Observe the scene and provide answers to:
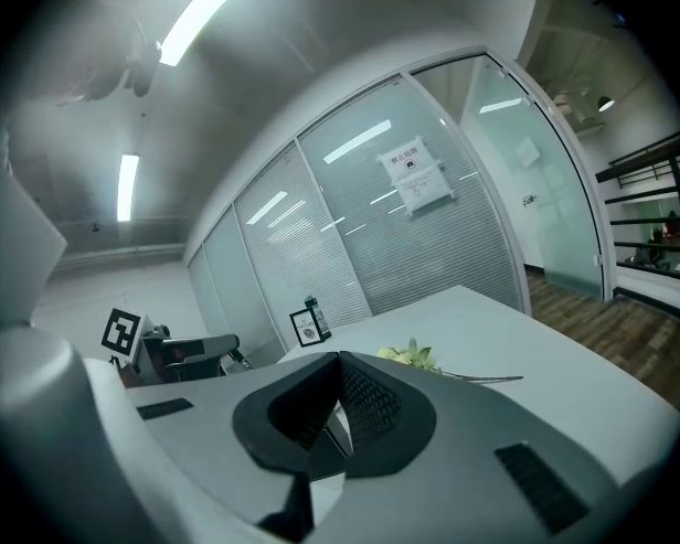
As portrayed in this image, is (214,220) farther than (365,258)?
Yes

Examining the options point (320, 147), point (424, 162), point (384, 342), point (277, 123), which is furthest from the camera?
point (277, 123)

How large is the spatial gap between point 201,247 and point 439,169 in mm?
3379

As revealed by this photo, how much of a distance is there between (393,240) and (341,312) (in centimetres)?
70.8

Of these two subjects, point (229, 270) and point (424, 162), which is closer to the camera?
point (424, 162)

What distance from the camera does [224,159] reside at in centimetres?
180.2

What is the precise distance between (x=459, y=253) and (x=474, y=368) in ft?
2.926

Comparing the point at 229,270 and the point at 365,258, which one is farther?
the point at 229,270

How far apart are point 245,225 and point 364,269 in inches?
58.14

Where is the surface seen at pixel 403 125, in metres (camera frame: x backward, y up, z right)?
(-0.933, 1.067, 0.461)

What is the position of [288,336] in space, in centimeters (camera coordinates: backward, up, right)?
(-168.9, -68.9, -55.1)

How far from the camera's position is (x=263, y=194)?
157.0cm

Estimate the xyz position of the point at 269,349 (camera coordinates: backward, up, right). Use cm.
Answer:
(-189.0, -96.7, -87.5)

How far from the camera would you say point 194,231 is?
2.407 metres

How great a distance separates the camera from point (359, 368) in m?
0.084

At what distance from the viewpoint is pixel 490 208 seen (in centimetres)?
81.1

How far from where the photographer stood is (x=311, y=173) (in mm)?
1283

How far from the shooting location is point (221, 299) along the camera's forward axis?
2253 millimetres

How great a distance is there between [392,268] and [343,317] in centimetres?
56.1

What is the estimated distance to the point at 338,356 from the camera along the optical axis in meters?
0.101

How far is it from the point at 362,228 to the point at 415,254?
41.6 centimetres

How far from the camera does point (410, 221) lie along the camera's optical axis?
3.428ft

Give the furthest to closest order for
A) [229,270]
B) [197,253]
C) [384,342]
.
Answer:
1. [197,253]
2. [229,270]
3. [384,342]
